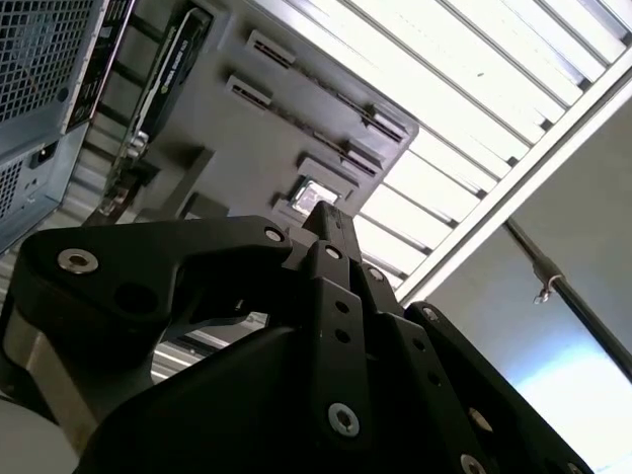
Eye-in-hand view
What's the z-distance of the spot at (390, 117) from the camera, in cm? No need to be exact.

Approximately 34cm

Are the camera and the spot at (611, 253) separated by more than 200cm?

No

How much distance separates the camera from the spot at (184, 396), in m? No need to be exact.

Approximately 0.06m

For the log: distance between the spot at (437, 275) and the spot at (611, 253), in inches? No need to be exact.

Approximately 36in

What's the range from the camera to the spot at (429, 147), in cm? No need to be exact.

Approximately 36cm

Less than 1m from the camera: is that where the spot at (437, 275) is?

Yes

